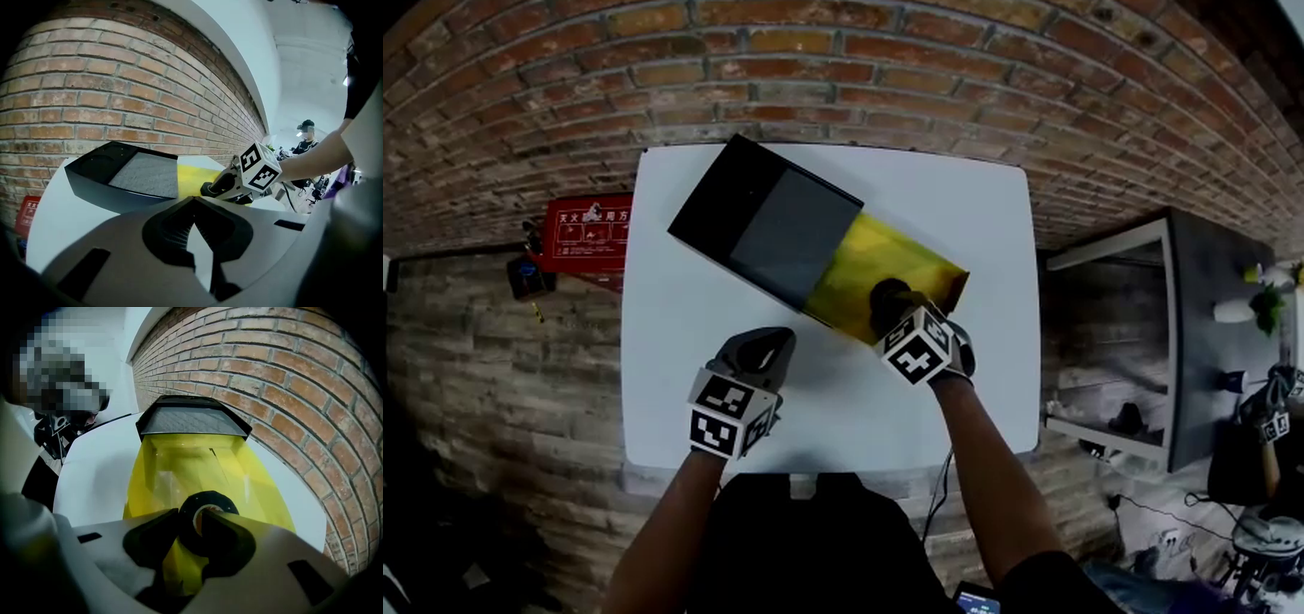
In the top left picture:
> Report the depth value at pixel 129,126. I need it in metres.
0.304 m.
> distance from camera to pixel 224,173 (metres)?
0.262 m.
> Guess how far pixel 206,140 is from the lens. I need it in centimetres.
62.5 cm.
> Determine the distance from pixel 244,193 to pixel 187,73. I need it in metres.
0.509 m.
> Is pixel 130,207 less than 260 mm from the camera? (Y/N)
Y.
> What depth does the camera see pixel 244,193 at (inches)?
7.0 in.
